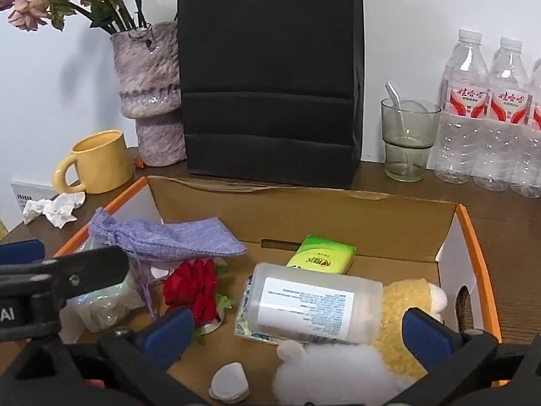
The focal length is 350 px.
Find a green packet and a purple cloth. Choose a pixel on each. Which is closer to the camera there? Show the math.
Green packet: at (317, 253), depth ≈ 31.8 cm
Purple cloth: at (141, 238), depth ≈ 26.1 cm
Compare the depths: 26.1 < 31.8
Closer to the camera: purple cloth
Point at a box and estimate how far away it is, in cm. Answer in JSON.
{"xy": [400, 237], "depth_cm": 32.4}
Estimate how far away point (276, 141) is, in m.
0.46
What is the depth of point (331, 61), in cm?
37.8
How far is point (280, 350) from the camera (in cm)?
20.4
